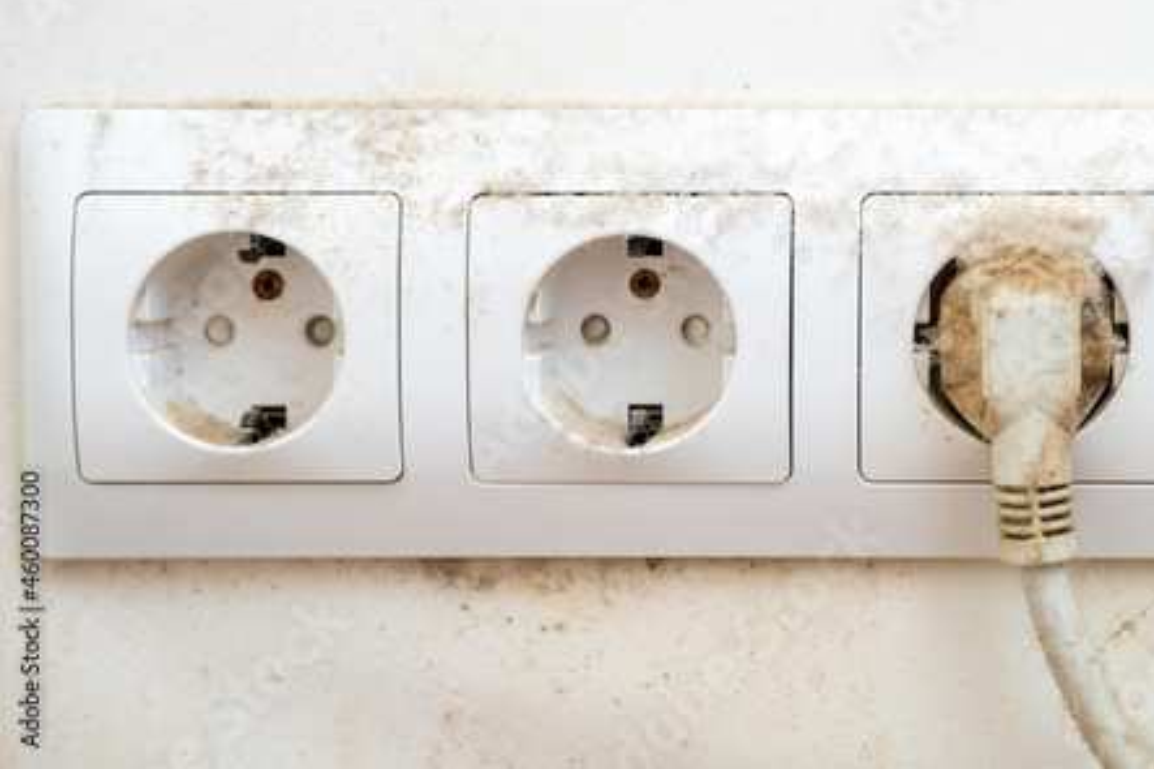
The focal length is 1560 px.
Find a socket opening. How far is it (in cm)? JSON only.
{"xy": [629, 342], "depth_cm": 28.7}
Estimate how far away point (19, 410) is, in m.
0.28
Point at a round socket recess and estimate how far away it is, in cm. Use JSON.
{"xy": [235, 340], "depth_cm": 28.8}
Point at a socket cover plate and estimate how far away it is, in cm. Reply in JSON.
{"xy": [311, 233], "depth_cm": 27.3}
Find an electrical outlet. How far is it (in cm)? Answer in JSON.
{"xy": [235, 337], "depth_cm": 28.8}
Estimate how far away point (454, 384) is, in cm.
27.4
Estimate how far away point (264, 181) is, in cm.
27.4
